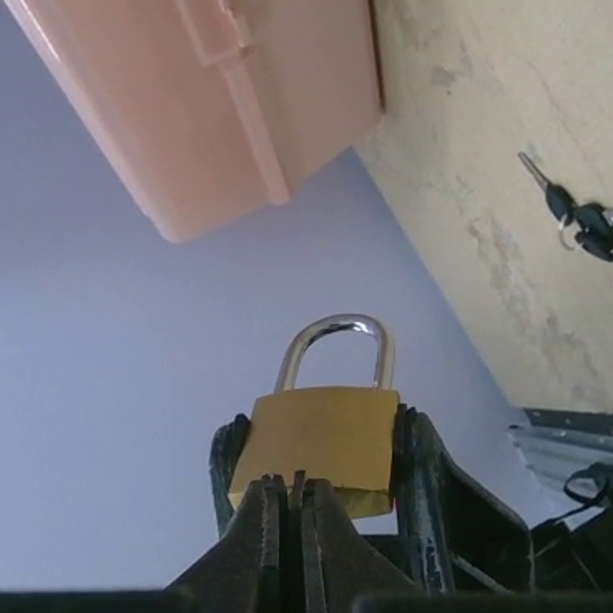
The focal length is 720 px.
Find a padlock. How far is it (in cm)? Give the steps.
Position in the image: (324, 427)
Edge pixels: (254, 407), (394, 419)
Size in pixels = √((394 − 254)² + (419 − 407)²) = 141 px
Physical size ≈ 3.4 cm
Depth = focal length × physical size ÷ size in pixels = 720 × 3.4 ÷ 141 = 17.4 cm
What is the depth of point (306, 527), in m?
0.108
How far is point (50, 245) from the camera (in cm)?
77.7
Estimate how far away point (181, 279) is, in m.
0.780
